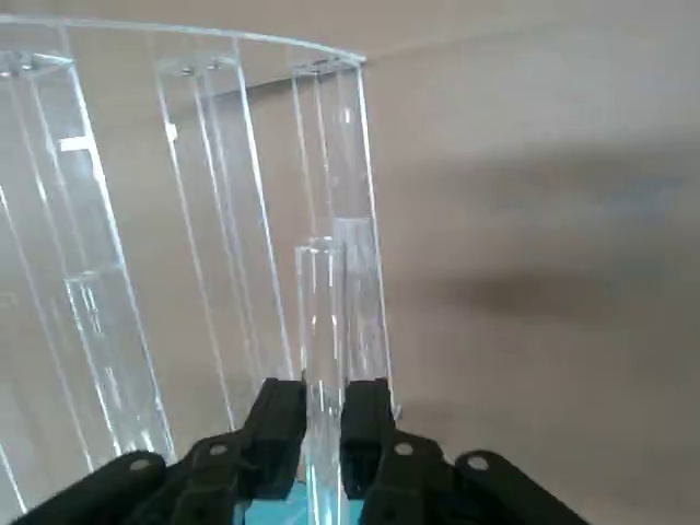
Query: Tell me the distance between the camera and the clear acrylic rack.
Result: 45.4 centimetres.
